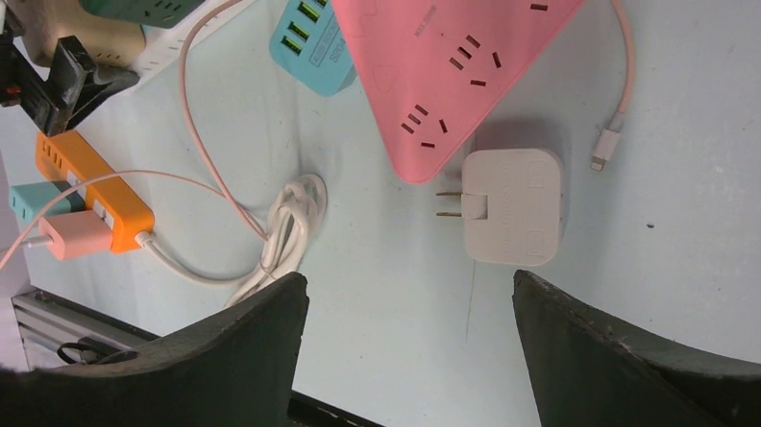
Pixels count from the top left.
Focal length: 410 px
Query: fingertips to the plug near <510, 213> under 1.6 inches?
Result: No.
Query: Please estimate how far the pink power strip near <442, 53> lies ahead of the gripper tips along its pointing axis.
Result: Roughly 4.4 inches.
Query: The pink power strip near <442, 53>: left or right of the hand?
Result: Right.
